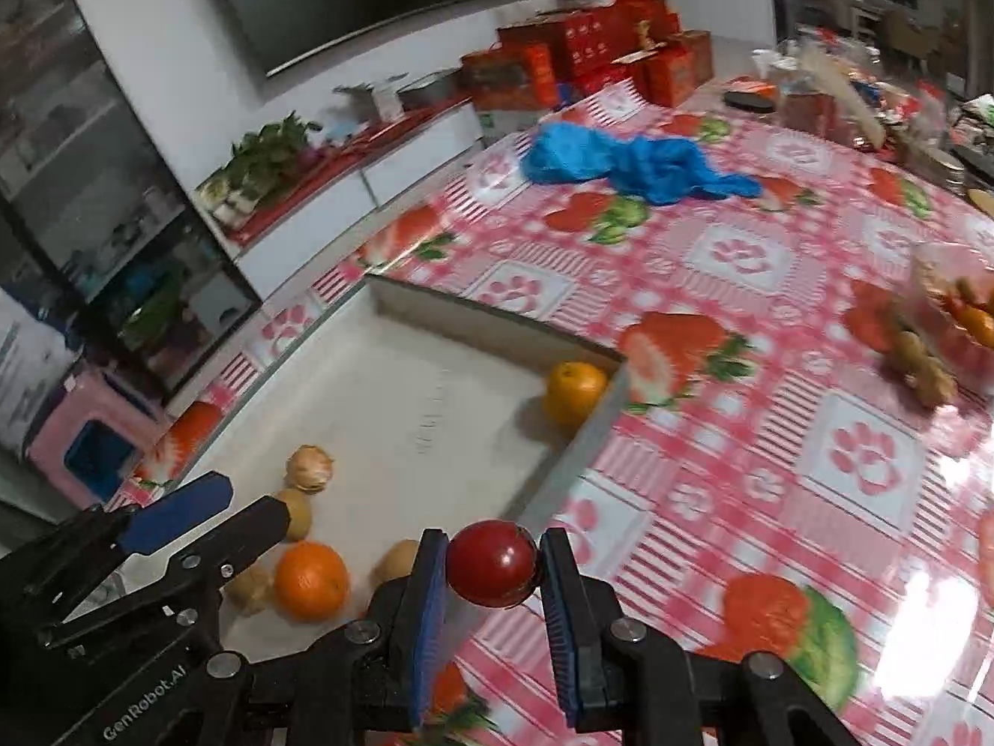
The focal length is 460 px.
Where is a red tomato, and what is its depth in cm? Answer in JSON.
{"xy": [492, 564], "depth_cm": 10.8}
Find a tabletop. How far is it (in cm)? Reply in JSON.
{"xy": [839, 456], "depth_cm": 18.9}
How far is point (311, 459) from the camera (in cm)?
24.5
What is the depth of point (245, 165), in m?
1.267
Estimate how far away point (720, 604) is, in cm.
17.2
